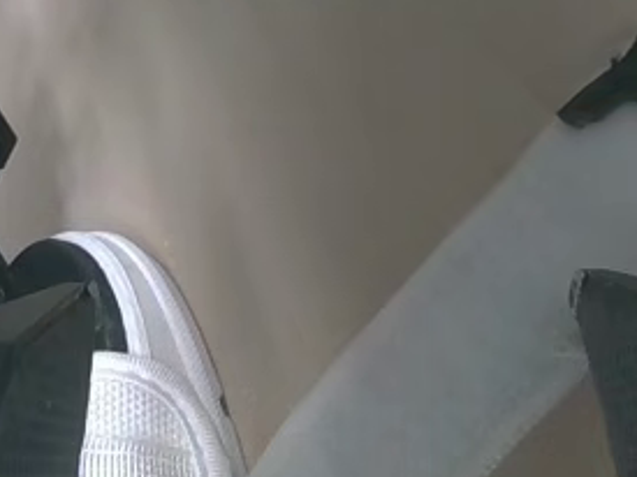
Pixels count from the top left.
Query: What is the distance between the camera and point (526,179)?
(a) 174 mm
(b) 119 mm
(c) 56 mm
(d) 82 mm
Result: b
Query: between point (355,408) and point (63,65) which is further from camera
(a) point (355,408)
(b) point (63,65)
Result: b
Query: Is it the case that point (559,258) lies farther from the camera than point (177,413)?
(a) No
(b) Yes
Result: a
